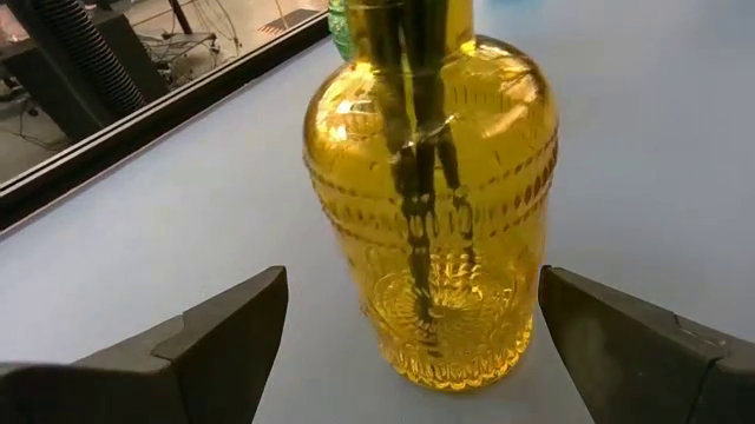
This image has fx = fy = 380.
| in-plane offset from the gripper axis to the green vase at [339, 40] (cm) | left by 4; up by 8 |
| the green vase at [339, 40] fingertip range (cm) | 25 |
